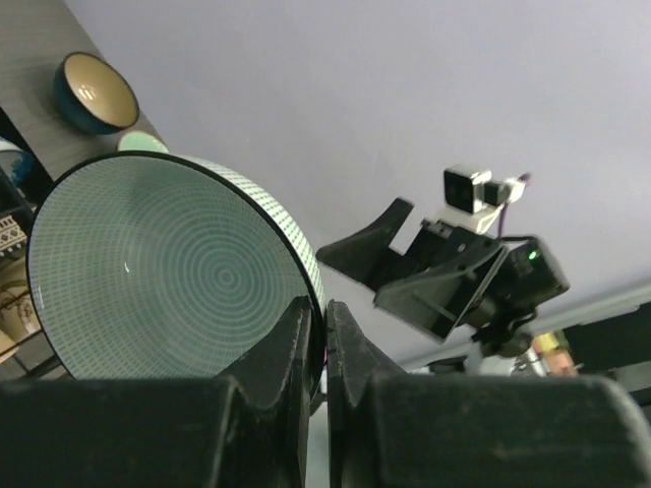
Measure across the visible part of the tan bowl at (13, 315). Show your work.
Real size ≈ 6.7 cm
Opposite edges: (3, 270), (20, 340)
Size in pixels = √((20 − 3)² + (340 − 270)²) = 72 px
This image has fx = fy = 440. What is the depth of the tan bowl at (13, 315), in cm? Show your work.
Distance = focal length × real size ÷ size in pixels = 440 × 6.7 ÷ 72 = 40.9 cm
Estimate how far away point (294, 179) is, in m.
0.837
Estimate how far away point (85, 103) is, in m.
0.614
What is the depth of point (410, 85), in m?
0.719
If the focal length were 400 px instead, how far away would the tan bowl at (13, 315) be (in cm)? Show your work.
Distance = focal length × real size ÷ size in pixels = 400 × 6.7 ÷ 72 = 37.2 cm
